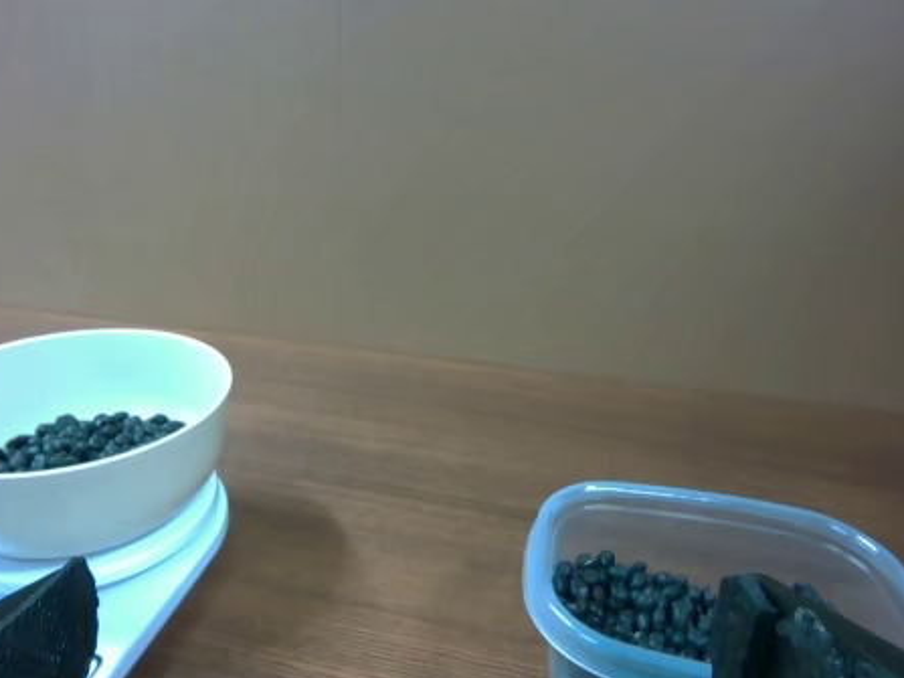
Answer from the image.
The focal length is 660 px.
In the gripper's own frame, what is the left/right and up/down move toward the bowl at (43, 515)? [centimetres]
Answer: Left 16.4 centimetres; down 10.8 centimetres
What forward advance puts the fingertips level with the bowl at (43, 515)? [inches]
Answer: Roughly 6.3 inches
